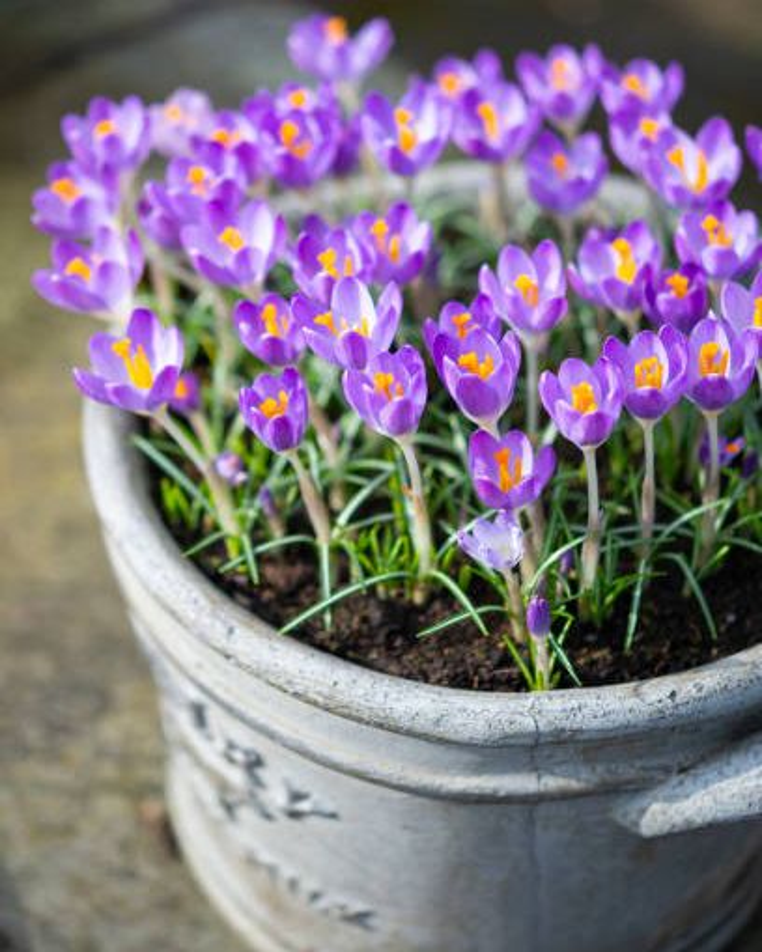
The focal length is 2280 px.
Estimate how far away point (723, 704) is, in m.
0.855
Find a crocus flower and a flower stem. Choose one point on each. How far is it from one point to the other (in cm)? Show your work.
Crocus flower: at (133, 364), depth ≈ 88.3 cm
Flower stem: at (710, 490), depth ≈ 90.9 cm
Difference in the image plane ≈ 23.3 cm
Depth difference = 90.9 - 88.3 = 2.6 cm
Total distance = √(difference in the image plane² + depth difference²) = √(23.3² + 2.6²) = 23.4 cm
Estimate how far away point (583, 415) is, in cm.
81.8
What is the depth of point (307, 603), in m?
0.939
